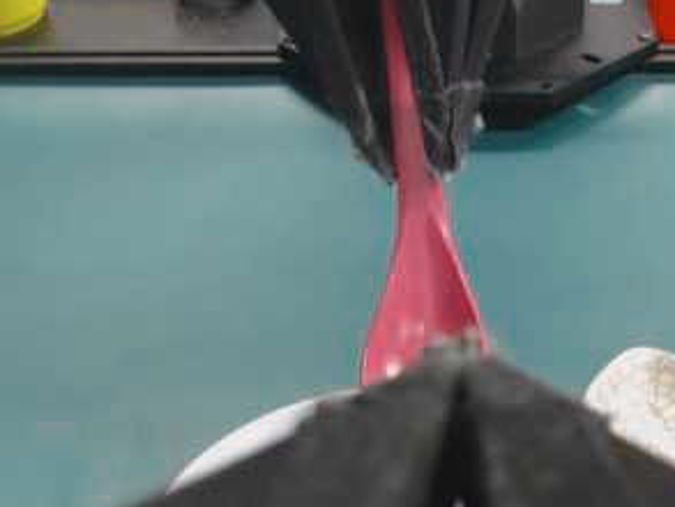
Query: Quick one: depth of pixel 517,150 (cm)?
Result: 75.0cm
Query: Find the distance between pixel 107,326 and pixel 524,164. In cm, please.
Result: 23.0cm
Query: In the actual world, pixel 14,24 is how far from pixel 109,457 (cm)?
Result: 39.2cm
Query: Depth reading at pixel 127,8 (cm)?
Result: 91.1cm
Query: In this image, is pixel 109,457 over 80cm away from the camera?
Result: nope
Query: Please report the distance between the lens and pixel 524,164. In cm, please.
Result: 73.8cm
